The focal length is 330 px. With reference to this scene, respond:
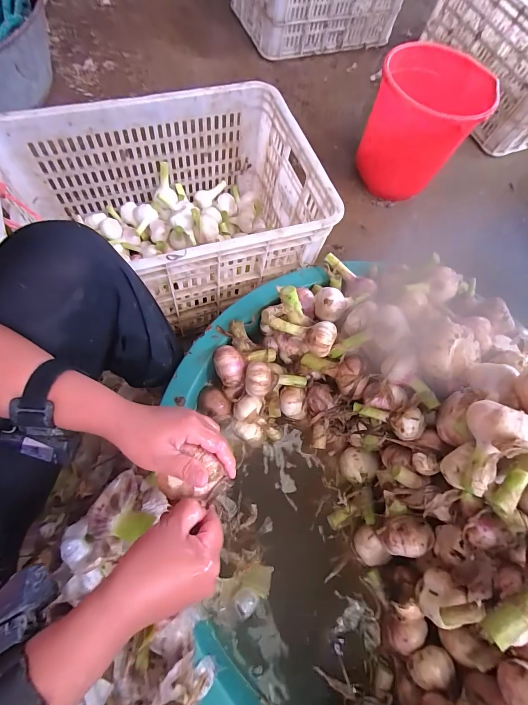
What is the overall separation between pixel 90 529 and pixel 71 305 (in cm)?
26.0

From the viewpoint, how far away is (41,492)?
42.3 cm

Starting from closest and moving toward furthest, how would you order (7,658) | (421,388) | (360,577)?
1. (7,658)
2. (421,388)
3. (360,577)

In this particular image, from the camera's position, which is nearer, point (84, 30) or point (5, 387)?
point (5, 387)

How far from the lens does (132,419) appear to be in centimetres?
31.1

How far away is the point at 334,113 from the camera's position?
127.3 cm

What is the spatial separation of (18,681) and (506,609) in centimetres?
39.1

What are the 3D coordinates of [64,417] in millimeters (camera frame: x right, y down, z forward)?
(-191, 62, 306)

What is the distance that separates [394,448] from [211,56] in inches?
59.91

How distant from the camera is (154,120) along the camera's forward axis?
2.034 feet

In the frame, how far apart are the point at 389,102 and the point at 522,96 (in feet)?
1.727

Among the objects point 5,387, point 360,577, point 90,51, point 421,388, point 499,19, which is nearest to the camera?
point 5,387

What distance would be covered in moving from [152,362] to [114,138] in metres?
0.469

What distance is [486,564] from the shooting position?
1.240 ft

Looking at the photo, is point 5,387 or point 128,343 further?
point 128,343

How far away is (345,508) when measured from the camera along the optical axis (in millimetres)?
503

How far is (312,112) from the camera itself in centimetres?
127.0

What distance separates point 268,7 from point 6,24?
76.7 centimetres

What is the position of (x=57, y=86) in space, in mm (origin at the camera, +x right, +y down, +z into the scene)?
(-634, -815, 980)

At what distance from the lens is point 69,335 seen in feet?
1.145

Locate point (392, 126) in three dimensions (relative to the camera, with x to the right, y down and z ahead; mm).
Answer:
(318, -563, 830)

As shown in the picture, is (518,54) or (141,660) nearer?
(141,660)

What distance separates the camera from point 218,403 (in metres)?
0.507
